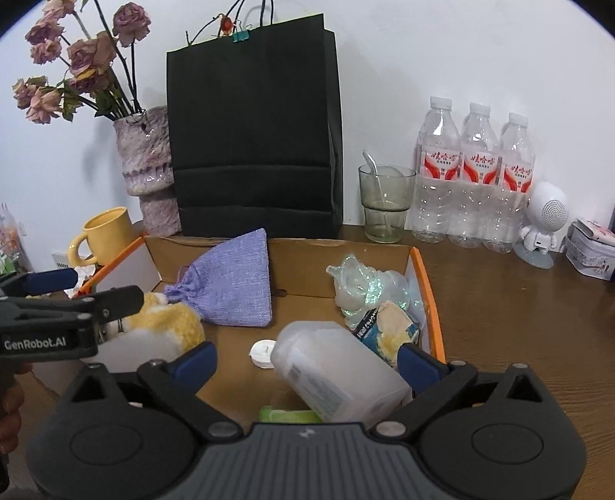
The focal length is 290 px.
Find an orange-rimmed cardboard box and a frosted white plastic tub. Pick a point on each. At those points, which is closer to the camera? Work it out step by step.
Orange-rimmed cardboard box: at (423, 285), depth ≈ 21.9 cm
Frosted white plastic tub: at (338, 371), depth ≈ 17.4 cm
Comparison: 17.4 < 21.9
Closer to the camera: frosted white plastic tub
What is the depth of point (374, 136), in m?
0.408
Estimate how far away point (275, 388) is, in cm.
22.8
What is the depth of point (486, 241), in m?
0.406
